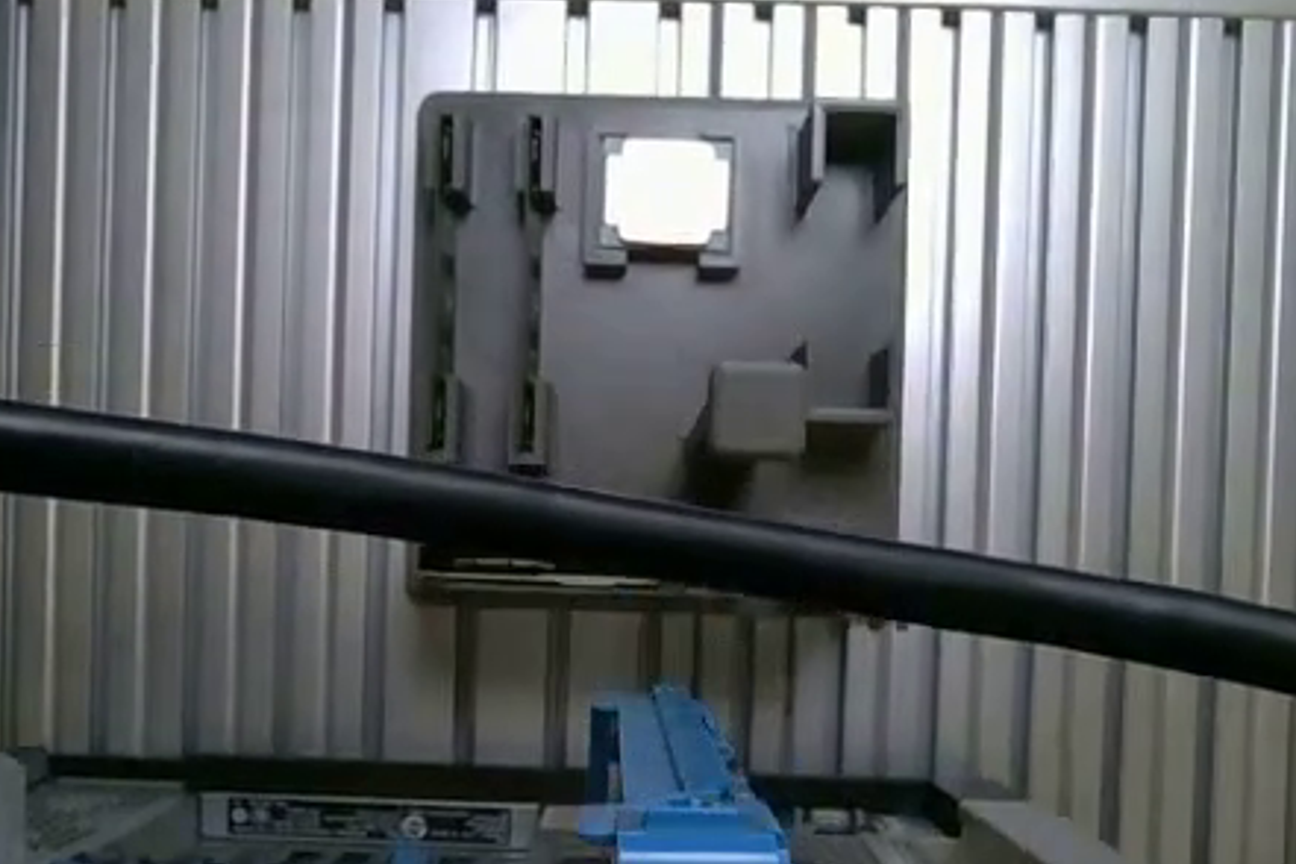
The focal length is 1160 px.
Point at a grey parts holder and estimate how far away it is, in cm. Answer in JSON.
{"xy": [656, 286], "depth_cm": 48.4}
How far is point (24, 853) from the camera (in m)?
0.373
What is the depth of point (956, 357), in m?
0.493
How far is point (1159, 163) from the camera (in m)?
0.491
